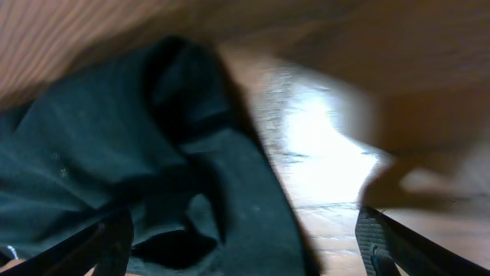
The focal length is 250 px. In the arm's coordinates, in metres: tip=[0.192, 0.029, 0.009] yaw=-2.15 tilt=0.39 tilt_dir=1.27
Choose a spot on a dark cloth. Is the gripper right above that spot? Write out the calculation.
Dark cloth: pixel (130, 139)
Going straight down, the gripper lands at: (260, 191)
Gap right in the picture ≈ -0.052 m
Gap up in the picture ≈ 0.026 m
Picture right, in the arm's axes = (cos(yaw), sin(yaw)) = (cos(-2.15), sin(-2.15)) = (-0.547, -0.837)
Picture up, in the arm's axes = (-sin(yaw), cos(yaw)) = (0.837, -0.547)
Move = gap right * picture right + gap up * picture up = -0.052 * (-0.547, -0.837) + 0.026 * (0.837, -0.547) = (0.050, 0.029) m
Target = tip + move = (0.192, 0.029) + (0.050, 0.029) = (0.242, 0.058) m
Distance to move = sqrt(0.050^2 + 0.029^2) = 0.058 m
Lined up (within 0.02 m)? 0.058 >= 0.02, so no
